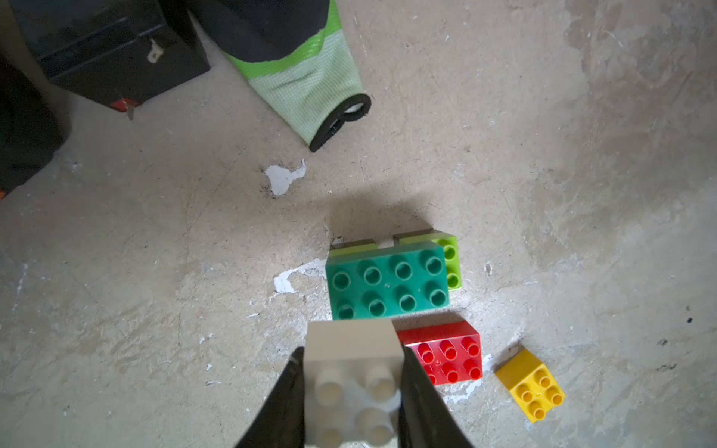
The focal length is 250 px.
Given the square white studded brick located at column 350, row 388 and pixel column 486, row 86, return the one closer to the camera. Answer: I'd say the square white studded brick located at column 350, row 388.
